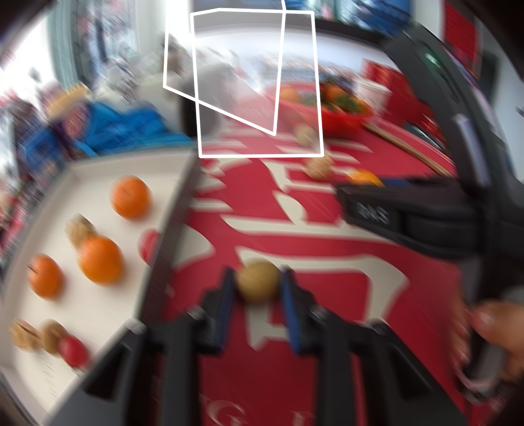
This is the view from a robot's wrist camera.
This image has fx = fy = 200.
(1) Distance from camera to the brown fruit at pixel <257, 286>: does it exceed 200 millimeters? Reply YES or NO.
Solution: NO.
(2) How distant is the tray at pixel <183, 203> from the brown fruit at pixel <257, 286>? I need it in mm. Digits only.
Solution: 84
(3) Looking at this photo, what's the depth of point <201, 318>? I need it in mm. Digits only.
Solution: 75
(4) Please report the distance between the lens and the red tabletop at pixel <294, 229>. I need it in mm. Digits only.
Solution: 154
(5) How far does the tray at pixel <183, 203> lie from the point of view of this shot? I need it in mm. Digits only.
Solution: 144
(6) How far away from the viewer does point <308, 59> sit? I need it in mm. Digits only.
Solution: 1181
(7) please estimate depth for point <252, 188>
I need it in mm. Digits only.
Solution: 184
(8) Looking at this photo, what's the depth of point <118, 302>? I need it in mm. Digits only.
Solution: 108
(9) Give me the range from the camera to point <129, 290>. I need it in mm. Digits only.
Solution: 115
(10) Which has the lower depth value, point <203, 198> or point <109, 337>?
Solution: point <109, 337>
